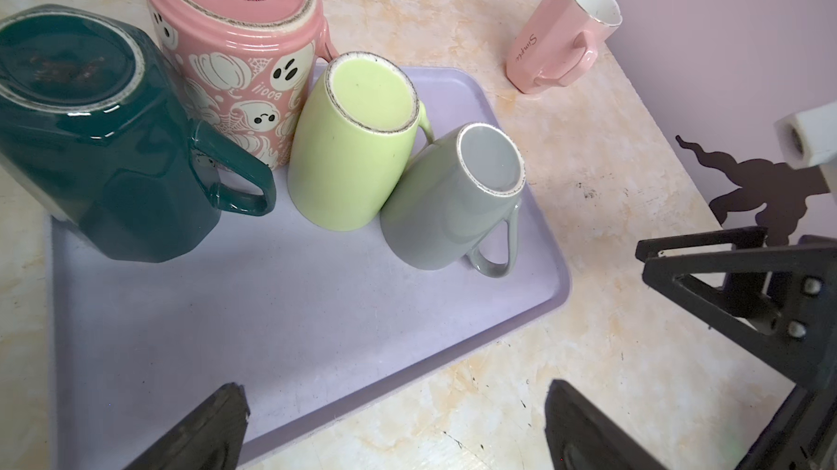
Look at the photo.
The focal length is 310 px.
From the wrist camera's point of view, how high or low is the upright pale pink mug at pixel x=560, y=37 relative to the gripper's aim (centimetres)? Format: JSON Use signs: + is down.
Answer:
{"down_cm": -10.4}
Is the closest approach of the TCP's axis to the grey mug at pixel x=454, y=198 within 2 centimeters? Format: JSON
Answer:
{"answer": false}
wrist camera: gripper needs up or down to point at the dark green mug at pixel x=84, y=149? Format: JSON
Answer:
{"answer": "up"}
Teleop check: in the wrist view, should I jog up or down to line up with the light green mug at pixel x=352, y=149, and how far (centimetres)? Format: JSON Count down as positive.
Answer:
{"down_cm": -4.4}
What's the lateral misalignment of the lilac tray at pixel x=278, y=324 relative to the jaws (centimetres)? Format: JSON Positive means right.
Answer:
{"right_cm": -7.6}
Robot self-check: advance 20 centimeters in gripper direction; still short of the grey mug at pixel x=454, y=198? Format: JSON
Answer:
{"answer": false}
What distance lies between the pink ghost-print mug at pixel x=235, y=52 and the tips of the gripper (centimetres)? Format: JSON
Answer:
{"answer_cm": 15.7}
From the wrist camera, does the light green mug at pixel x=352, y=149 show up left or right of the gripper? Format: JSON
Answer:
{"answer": "left"}
